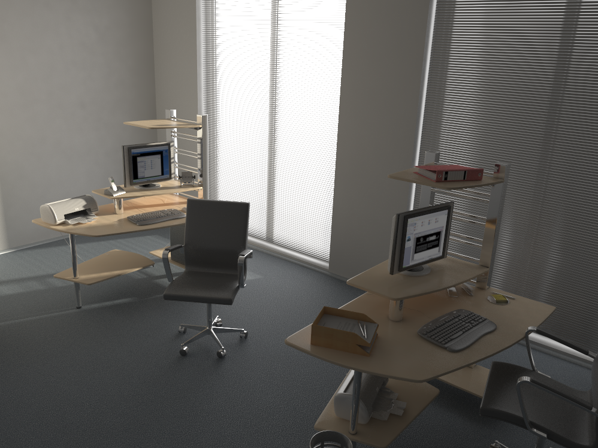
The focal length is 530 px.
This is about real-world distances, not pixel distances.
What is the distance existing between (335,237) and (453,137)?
1.54 metres

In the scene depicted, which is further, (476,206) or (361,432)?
(476,206)

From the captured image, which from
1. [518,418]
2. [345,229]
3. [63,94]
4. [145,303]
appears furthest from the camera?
[63,94]

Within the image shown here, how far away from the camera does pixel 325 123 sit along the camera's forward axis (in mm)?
5163

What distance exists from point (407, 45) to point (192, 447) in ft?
11.2

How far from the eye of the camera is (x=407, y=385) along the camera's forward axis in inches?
126

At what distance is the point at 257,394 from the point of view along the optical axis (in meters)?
3.51

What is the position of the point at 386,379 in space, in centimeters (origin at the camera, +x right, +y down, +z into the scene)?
(52, 92, 314)

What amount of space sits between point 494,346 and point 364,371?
0.77 metres

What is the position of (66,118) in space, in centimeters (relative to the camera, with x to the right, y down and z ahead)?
(-255, -116, 583)

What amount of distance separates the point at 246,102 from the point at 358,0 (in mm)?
1831

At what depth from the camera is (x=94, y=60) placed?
592 centimetres

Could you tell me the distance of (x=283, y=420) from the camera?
3274 mm

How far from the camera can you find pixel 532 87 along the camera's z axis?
3894 mm

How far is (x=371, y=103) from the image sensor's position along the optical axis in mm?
4701

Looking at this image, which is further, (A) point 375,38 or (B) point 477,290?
(A) point 375,38

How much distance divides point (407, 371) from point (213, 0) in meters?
4.69

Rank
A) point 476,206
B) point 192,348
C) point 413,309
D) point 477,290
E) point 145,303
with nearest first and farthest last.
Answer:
point 413,309
point 477,290
point 192,348
point 476,206
point 145,303

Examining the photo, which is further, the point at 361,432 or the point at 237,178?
the point at 237,178

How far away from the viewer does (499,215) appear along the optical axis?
3332mm

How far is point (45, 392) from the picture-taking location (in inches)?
135

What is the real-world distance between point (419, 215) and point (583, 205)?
1.54 meters

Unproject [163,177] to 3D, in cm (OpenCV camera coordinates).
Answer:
(-127, -44, 501)
